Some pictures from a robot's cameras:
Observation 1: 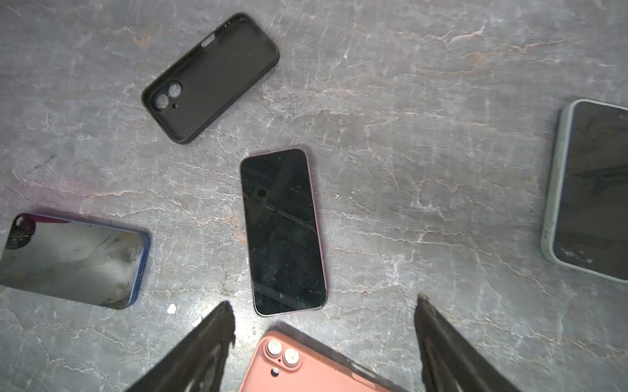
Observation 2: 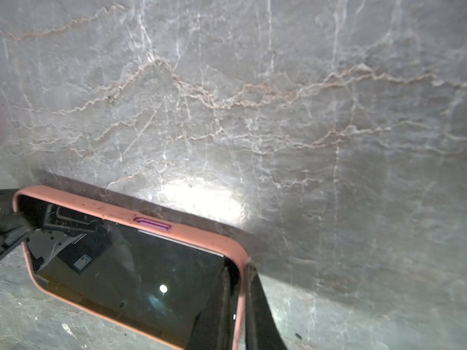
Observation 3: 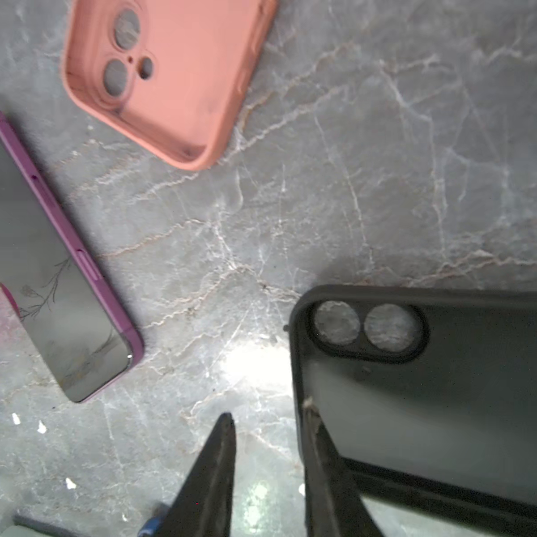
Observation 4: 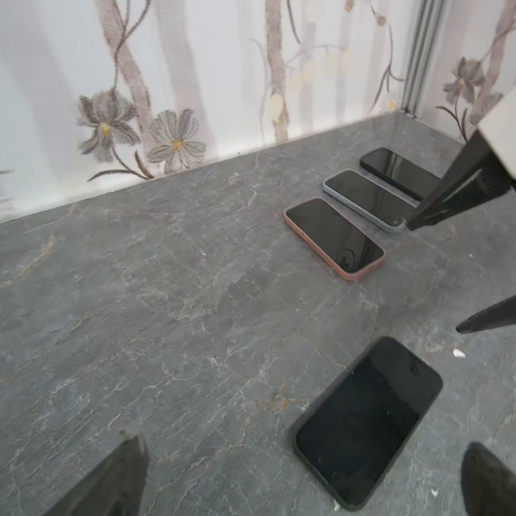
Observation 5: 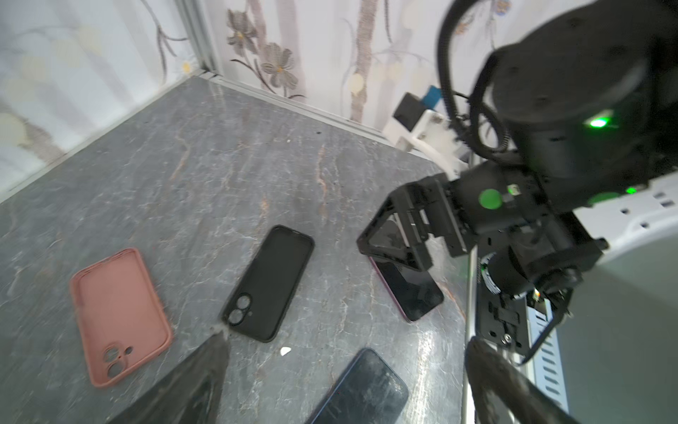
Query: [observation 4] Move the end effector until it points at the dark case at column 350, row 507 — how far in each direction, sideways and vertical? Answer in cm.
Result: right 3.7, then down 18.8
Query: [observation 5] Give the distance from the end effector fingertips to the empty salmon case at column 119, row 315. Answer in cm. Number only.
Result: 35.0
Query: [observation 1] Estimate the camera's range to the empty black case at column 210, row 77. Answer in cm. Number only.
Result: 25.1
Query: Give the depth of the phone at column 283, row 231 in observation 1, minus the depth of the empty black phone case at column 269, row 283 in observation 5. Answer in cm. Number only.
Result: -12.3
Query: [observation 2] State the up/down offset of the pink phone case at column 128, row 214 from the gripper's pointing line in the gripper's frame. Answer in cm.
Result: up 1.3
